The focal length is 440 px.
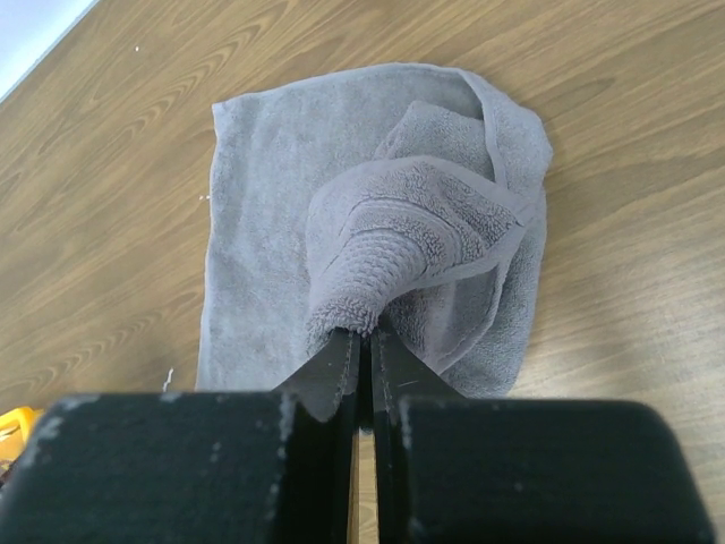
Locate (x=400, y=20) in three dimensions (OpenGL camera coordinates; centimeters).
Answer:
(2.4, 20.1, -35.2)

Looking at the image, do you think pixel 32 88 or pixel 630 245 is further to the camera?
pixel 32 88

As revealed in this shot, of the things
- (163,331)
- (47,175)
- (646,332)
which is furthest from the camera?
(47,175)

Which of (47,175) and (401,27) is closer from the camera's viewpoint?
(401,27)

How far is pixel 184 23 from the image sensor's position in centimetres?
46.3

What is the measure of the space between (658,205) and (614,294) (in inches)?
2.39

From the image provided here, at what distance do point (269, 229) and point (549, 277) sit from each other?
0.241 metres

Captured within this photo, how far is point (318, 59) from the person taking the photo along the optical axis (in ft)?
1.267

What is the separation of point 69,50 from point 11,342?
0.407 meters

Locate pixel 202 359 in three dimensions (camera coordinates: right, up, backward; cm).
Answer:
(-16.9, -8.9, -44.1)

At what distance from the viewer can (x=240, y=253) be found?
1.371 ft

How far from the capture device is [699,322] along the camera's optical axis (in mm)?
262

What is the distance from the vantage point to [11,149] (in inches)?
24.29

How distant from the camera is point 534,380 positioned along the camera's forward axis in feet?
0.998

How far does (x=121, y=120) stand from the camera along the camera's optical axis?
507 millimetres

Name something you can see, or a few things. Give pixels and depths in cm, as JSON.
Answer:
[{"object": "grey towel", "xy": [271, 193], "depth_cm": 40.0}]

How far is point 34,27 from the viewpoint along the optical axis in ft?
1.832

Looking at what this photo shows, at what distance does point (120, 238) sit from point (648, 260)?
20.45 inches
